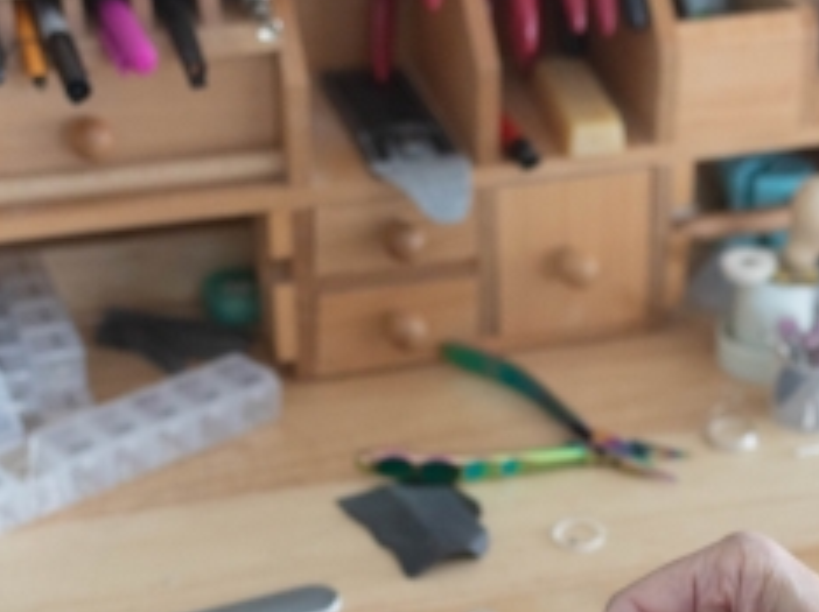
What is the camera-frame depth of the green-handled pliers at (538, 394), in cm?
121.3
